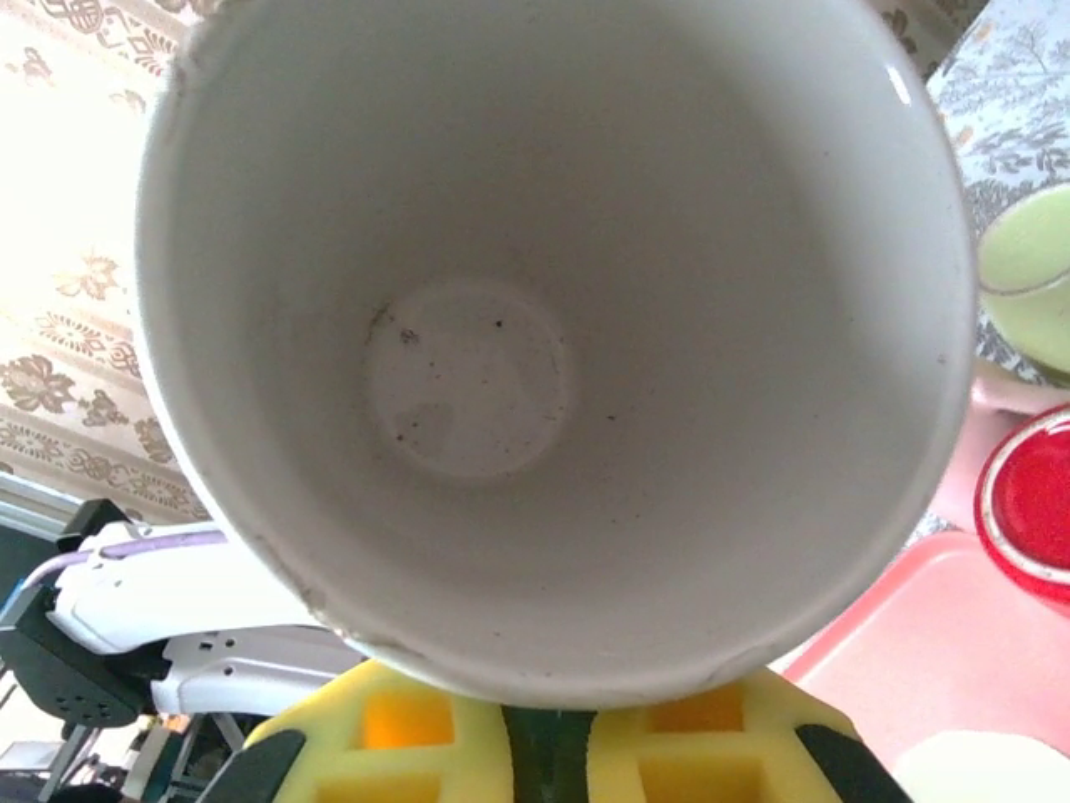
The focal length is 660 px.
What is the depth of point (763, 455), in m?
0.086
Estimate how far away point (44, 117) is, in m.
0.552
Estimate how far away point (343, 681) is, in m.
0.071
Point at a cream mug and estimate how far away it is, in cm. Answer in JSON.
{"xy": [555, 313], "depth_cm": 12.6}
